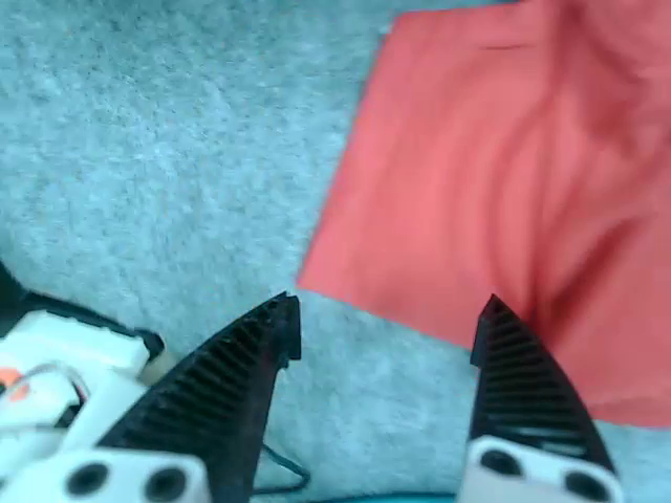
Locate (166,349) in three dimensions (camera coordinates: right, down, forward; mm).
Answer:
(-76, 48, 223)

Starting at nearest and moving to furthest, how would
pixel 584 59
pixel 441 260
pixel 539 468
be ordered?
pixel 539 468, pixel 584 59, pixel 441 260

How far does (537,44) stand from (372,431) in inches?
7.30

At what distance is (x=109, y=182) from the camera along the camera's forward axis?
182 mm

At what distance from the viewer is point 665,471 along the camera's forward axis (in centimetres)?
23.5

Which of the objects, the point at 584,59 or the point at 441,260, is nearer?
the point at 584,59

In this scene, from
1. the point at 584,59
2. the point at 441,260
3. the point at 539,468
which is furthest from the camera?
the point at 441,260

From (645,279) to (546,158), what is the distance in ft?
0.20

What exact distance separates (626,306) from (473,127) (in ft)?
0.30

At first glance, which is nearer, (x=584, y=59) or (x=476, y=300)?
(x=584, y=59)

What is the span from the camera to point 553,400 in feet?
0.30

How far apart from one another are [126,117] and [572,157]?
6.01 inches

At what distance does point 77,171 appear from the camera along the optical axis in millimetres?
181

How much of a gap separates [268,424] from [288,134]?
15.3 cm

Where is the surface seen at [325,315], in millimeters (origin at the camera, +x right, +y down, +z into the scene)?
(-2, 30, 204)

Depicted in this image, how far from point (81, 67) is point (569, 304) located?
0.19 m

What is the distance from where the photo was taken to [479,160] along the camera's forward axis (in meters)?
0.16

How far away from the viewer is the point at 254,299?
0.20 m

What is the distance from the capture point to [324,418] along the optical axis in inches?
9.36

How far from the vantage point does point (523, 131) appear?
155 millimetres

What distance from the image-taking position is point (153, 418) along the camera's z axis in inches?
3.41

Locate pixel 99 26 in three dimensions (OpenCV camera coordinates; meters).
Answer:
(-0.074, -0.071, 0.154)

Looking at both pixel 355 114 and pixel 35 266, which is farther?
pixel 35 266
